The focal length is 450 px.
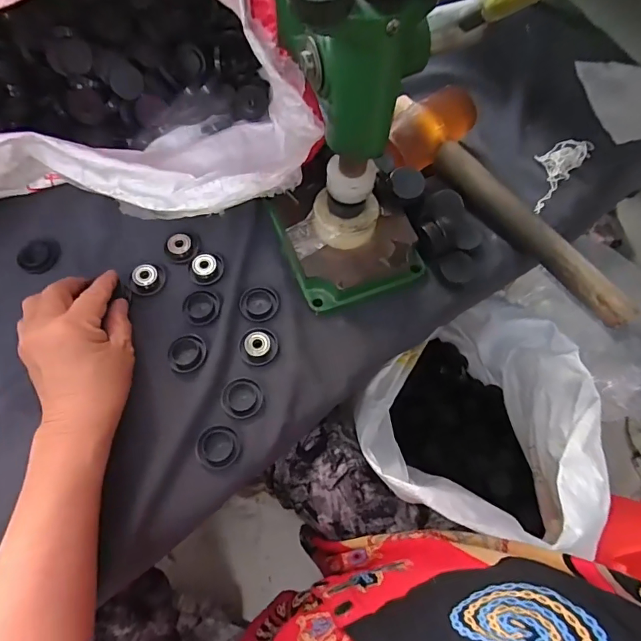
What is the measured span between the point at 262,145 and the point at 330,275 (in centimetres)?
17.3

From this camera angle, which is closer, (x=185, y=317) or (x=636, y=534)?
(x=185, y=317)

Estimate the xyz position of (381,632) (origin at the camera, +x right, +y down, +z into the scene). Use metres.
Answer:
(0.038, 0.195, 0.280)

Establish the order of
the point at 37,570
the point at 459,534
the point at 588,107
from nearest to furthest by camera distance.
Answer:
the point at 37,570
the point at 459,534
the point at 588,107

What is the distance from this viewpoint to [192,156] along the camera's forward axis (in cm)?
44.4

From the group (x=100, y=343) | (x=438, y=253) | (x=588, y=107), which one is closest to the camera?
(x=100, y=343)

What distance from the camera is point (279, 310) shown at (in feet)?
1.323

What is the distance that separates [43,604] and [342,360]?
0.841ft

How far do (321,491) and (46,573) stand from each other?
8.82 inches

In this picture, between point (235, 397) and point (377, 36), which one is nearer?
point (377, 36)

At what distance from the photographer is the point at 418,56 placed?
277 mm

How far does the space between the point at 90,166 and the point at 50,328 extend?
0.159m

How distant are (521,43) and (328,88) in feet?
1.405

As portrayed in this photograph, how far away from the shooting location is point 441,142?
0.437 meters

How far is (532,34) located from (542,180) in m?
0.239

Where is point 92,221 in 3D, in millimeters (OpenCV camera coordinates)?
(-221, -96, 433)

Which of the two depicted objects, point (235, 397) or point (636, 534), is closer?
point (235, 397)

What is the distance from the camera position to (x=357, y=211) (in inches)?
15.33

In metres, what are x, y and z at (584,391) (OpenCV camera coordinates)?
(0.287, 0.078, 0.485)

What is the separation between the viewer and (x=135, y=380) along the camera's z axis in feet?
1.236

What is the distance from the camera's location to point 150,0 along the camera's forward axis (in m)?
0.457

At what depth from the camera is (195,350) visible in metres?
0.384

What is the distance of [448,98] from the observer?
1.527ft
